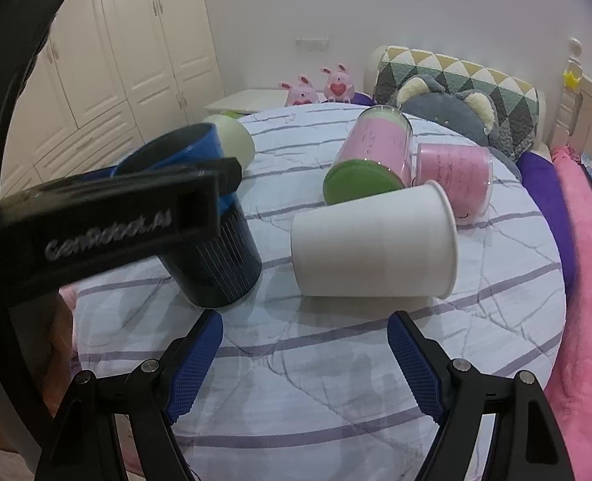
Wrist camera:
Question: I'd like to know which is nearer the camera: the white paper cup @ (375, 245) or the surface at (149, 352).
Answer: The white paper cup @ (375, 245)

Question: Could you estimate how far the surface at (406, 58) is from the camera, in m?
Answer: 0.763 m

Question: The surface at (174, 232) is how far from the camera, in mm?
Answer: 58 mm

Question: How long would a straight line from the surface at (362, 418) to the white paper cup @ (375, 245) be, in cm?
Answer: 9.1 cm

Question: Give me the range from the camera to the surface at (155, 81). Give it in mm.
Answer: 1369 mm

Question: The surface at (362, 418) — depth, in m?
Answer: 0.107 m

